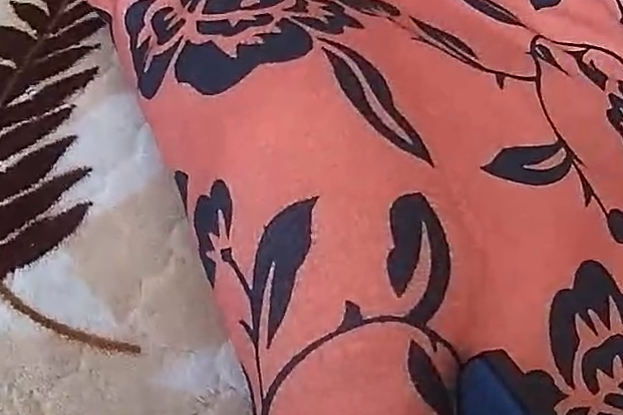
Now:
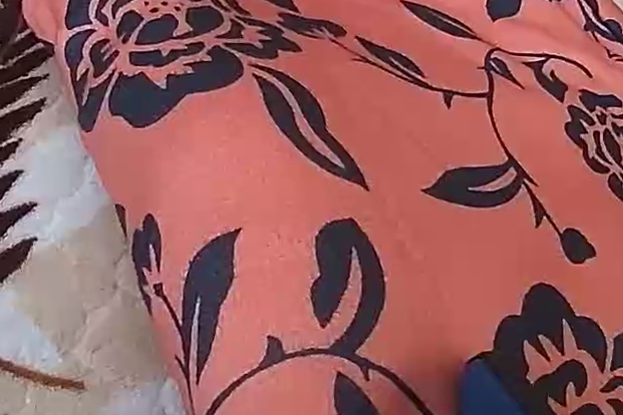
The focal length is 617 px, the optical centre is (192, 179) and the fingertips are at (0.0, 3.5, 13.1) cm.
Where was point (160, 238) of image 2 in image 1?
[231, 203]
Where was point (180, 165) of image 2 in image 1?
[252, 133]
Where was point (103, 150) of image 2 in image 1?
[166, 117]
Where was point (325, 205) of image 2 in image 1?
[397, 178]
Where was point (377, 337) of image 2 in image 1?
[445, 308]
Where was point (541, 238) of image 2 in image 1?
[589, 216]
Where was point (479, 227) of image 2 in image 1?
[534, 204]
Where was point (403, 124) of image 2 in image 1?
[462, 103]
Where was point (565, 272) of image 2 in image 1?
[611, 250]
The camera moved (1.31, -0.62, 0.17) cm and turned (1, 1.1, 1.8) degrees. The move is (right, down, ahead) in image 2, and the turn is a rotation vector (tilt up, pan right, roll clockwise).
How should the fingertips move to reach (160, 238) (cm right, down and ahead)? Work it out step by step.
Same point in image 1: (231, 203)
Lens distortion: small
Corrected for the turn = (231, 203) rotated by (-1, -1.1, -1.8) degrees = (220, 213)
Shift in x = 220 − 160 = 60 px
Pixels from centre = 220 − 192 = 28 px
Depth = (focal length × move right − pixels from centre × move ahead) ÷ shift = (617 × 1.31 − 28 × 0.17) ÷ 60 = (808.27 − 4.76) ÷ 60 = 803.51 ÷ 60 = 13.4 cm
Right of the camera = (x − centre x) × depth ÷ focal length = (160 − 192) × 13.4 ÷ 617 = -0.7 cm
Down from the camera = (y − centre y) × depth ÷ focal length = (238 − 179) × 13.4 ÷ 617 = 1.3 cm
Offset = (right, down, depth) − fingertips = (-0.7, 1.3, 13.4) − (0.0, 3.5, 13.1) = (-0.7, -2.2, 0.3) cm
Between the fingers? no
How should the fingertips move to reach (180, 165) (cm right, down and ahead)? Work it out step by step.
Same point in image 1: (252, 133)
Lens distortion: small
Corrected for the turn = (252, 133) rotated by (-1, -1.1, -1.8) degrees = (239, 142)
Shift in x = 239 − 180 = 59 px
Pixels from centre = 239 − 192 = 47 px
Depth = (focal length × move right − pixels from centre × move ahead) ÷ shift = (617 × 1.31 − 47 × 0.17) ÷ 59 = (808.27 − 7.99) ÷ 59 = 800.28 ÷ 59 = 13.6 cm
Right of the camera = (x − centre x) × depth ÷ focal length = (180 − 192) × 13.6 ÷ 617 = -0.3 cm
Down from the camera = (y − centre y) × depth ÷ focal length = (165 − 179) × 13.6 ÷ 617 = -0.3 cm
Offset = (right, down, depth) − fingertips = (-0.3, -0.3, 13.6) − (0.0, 3.5, 13.1) = (-0.3, -3.8, 0.5) cm
Between the fingers? no
